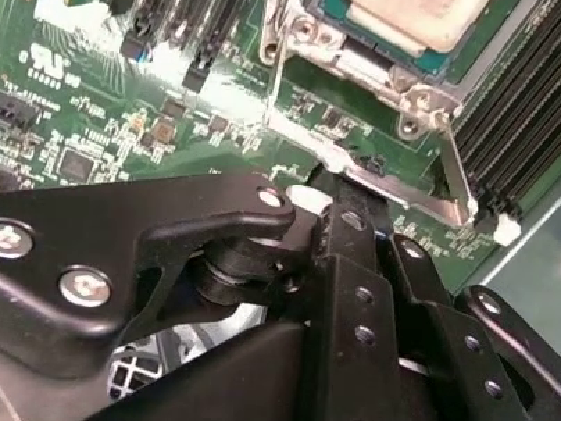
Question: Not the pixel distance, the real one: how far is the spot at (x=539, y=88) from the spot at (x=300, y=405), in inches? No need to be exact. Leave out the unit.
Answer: 6

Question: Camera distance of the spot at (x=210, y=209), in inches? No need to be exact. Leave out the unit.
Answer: 4

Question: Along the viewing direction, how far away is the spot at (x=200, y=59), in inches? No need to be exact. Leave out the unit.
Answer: 7

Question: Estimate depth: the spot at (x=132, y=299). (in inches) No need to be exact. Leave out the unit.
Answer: 3

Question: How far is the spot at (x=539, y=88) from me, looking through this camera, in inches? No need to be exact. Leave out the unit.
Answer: 7

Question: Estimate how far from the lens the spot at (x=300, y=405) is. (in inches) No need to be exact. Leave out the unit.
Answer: 3

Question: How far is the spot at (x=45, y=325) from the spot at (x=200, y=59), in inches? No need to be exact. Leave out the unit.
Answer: 5

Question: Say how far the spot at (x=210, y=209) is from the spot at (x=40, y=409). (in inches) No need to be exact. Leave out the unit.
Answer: 2

